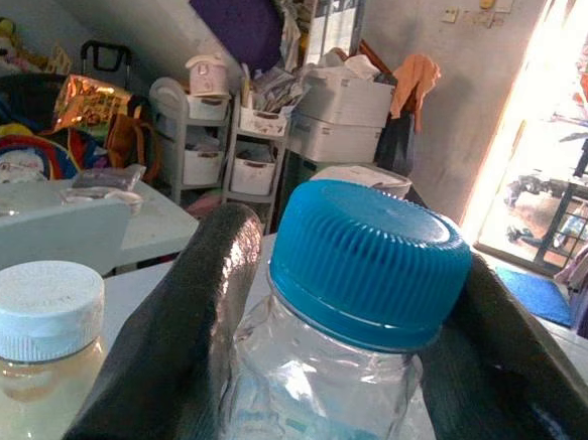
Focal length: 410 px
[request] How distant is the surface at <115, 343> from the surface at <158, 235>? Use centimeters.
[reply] 99.3 centimeters.
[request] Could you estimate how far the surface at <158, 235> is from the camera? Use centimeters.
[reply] 100.6 centimeters.
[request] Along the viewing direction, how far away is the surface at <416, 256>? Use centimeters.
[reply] 6.1 centimeters.
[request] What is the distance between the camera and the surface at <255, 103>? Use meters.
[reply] 1.488 meters.
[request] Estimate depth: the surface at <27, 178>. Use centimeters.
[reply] 124.2 centimeters.
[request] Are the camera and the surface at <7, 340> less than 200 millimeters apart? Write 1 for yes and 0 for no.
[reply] 1
